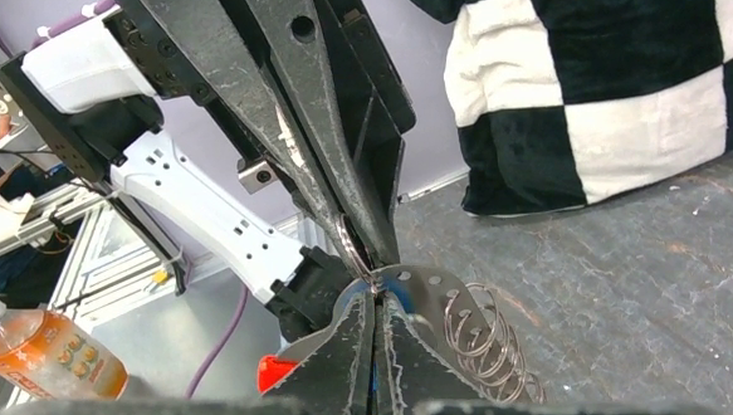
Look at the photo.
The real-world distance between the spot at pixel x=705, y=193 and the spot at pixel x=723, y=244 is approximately 8.0 cm.
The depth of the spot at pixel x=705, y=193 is 60.0 cm.
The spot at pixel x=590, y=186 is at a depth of 63.2 cm.
